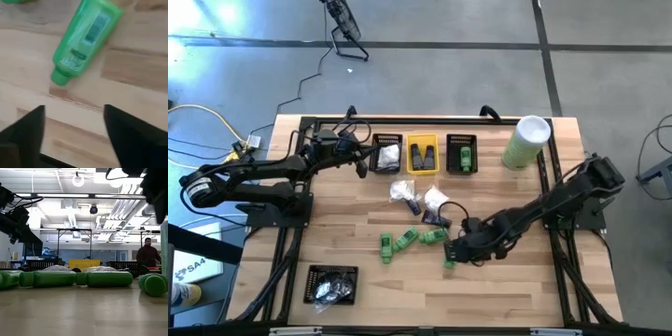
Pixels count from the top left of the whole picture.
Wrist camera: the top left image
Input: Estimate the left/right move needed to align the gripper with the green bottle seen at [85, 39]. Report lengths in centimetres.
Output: right by 1.0 cm
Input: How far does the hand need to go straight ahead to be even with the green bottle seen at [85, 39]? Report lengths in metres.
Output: about 0.048 m
